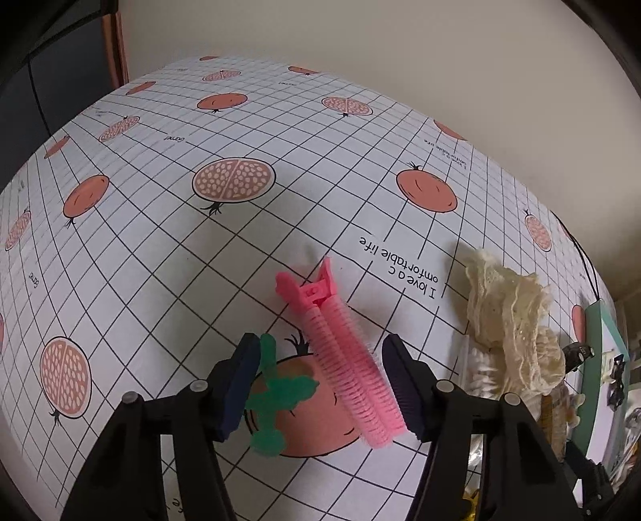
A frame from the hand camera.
### So how far away from us is the pink hair clip at pixel x=341, y=361 in this picture?
[a] 4 inches
[b] 7 inches
a

### Could you estimate how far the surface at x=231, y=364 is from the camera?
[a] 3 inches
[b] 2 inches
[c] 6 inches
a

### From where this photo was taken, how far away is the surface at x=201, y=88?
[a] 23 inches
[b] 47 inches
[c] 11 inches
c

### Calculate the distance from the surface at x=231, y=364 to the pink hair clip at pixel x=341, y=361.
[a] 2 inches
[b] 3 inches
a

### For this image, determine the depth of the surface at x=152, y=392.
[a] 4 inches
[b] 2 inches
a

